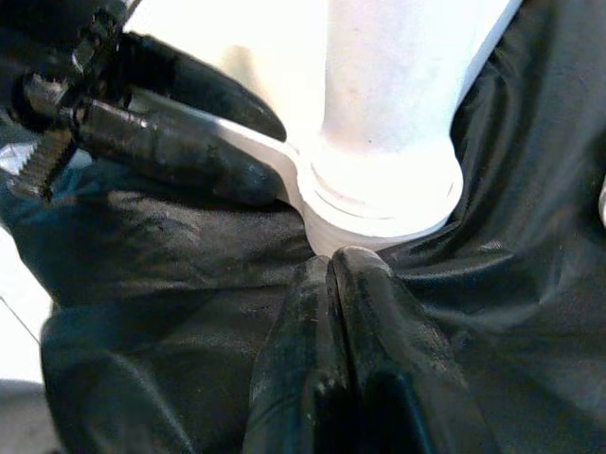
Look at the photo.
camera distance: point x=375, y=181 less than point x=324, y=295? Write 1 for yes and 0 for no.
=> 0
camera distance: point x=333, y=306 less than point x=71, y=233? Write 1 for yes and 0 for no.
=> 1
camera distance: point x=224, y=166 less than point x=415, y=352? Write 1 for yes and 0 for no.
=> 0
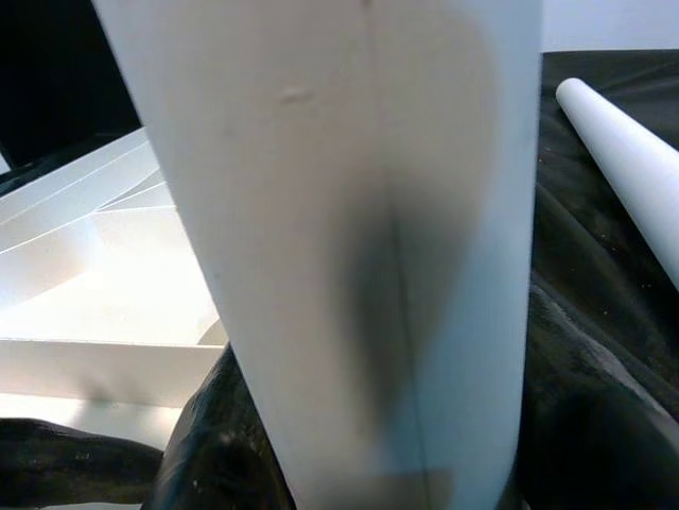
camera distance: point x=94, y=179 less than point x=230, y=132? Write 1 for yes and 0 for no.
=> 0
camera distance: point x=223, y=431 less than point x=109, y=211? Write 1 for yes and 0 for no.
=> 1
camera distance: point x=216, y=291 less than point x=52, y=197? Write 1 for yes and 0 for no.
=> 1
